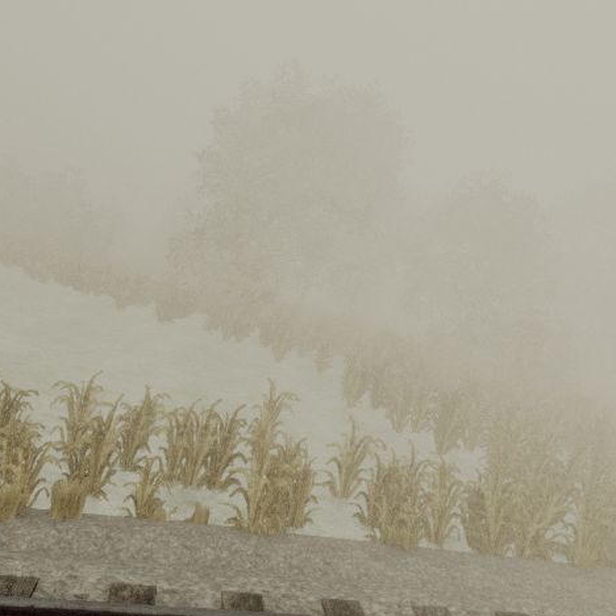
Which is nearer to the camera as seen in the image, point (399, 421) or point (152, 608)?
point (152, 608)

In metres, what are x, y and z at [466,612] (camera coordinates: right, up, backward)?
(2.00, -3.90, -6.01)

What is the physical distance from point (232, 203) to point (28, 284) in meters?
12.1

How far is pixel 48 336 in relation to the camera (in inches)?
580

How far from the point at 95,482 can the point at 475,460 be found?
11.1m

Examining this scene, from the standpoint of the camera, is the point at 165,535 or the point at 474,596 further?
the point at 474,596

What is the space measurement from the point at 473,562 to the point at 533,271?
24251 mm

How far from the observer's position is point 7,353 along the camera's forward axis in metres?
12.4

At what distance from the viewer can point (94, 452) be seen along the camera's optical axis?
6.85 m

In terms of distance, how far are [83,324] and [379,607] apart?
15.8 metres

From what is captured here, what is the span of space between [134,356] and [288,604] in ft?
38.4

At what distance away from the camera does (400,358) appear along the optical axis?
761 inches

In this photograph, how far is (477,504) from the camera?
920cm

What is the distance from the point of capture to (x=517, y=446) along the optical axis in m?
12.4

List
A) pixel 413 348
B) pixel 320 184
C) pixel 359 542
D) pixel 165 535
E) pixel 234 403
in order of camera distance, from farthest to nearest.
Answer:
pixel 320 184 > pixel 413 348 > pixel 234 403 > pixel 359 542 > pixel 165 535

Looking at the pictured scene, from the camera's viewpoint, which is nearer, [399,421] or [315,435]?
[315,435]

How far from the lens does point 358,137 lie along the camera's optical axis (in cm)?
2514

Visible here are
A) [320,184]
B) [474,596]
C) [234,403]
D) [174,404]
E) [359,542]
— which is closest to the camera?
[474,596]

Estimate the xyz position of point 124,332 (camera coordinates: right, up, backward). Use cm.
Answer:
(-789, -101, -1748)

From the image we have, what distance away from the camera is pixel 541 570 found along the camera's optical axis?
305 inches

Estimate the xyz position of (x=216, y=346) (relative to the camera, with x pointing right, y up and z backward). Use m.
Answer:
(-4.17, -1.69, -18.79)

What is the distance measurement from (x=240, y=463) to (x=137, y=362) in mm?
6526
